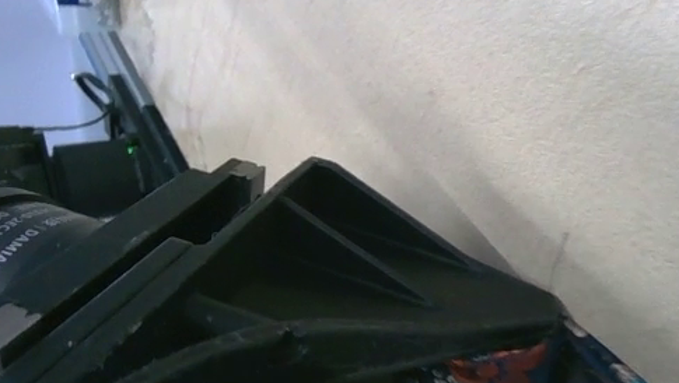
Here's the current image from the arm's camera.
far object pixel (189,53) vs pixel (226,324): pixel (189,53)
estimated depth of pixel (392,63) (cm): 21.5
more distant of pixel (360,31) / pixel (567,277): pixel (360,31)
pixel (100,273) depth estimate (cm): 12.6
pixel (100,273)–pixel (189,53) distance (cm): 30.7
